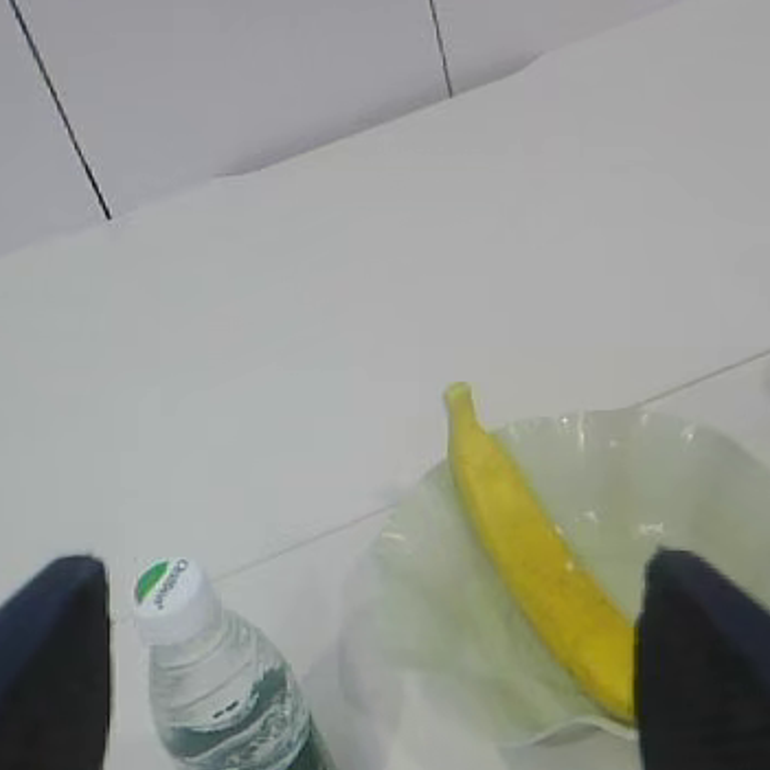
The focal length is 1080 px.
Query: how much do we shift the wrist sideways to center the fingers on the bottle at [233, 744]
Answer in centimetres.
Result: 5.0 cm to the left or so.
Query: fingertips to the bottle at [233, 744], forward component along the tool axis only? Answer in centimetres.
Result: Around 24.1 cm to go.
